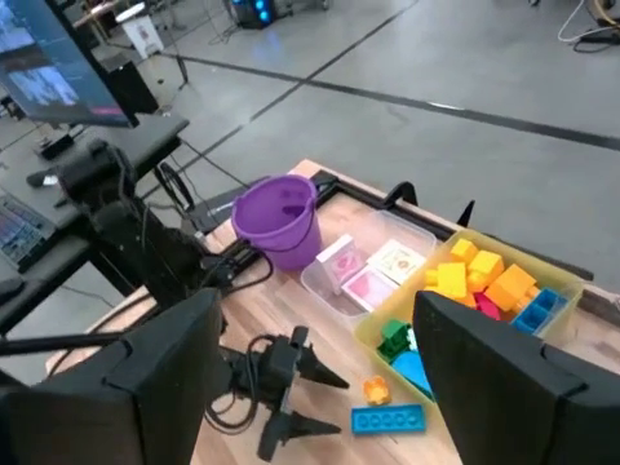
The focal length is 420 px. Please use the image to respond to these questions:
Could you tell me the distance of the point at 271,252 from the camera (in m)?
0.77

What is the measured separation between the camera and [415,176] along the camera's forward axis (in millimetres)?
2305

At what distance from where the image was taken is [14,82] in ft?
3.65

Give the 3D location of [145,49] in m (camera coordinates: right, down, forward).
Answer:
(-2.242, -2.486, 5.526)

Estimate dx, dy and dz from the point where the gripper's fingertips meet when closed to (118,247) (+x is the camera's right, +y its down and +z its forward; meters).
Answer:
(-0.249, 0.000, 0.412)

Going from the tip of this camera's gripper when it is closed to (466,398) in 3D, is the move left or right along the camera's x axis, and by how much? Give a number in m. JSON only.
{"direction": "right", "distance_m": 0.028}

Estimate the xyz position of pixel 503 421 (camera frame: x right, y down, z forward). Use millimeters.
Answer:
(33, 32, 73)

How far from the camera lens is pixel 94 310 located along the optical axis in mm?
2126

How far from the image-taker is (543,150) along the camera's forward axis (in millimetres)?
2144

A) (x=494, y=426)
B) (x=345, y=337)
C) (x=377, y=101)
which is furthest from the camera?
(x=377, y=101)

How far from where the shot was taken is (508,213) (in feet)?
6.33

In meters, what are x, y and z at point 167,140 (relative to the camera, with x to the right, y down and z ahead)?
(-0.403, -0.260, 1.154)

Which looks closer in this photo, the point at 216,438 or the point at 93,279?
the point at 216,438

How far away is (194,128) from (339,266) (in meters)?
3.32

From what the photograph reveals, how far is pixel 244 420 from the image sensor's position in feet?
1.95

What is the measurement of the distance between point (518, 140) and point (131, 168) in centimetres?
219.2

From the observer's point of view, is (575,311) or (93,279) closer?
(575,311)

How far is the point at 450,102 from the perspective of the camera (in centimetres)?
269.7

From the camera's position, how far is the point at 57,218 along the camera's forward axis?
40.03 inches

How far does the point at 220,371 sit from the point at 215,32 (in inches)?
235.55

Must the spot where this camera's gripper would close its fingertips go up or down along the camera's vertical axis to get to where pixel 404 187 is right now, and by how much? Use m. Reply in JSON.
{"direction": "up", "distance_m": 0.108}

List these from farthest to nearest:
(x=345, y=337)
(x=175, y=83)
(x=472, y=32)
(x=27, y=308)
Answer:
(x=175, y=83)
(x=472, y=32)
(x=27, y=308)
(x=345, y=337)

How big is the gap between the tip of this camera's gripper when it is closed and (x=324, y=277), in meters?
0.60

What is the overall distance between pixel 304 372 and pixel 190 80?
473.8 centimetres

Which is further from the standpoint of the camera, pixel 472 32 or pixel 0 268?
pixel 472 32

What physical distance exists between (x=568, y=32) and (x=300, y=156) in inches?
75.13

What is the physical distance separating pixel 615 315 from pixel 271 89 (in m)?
3.53
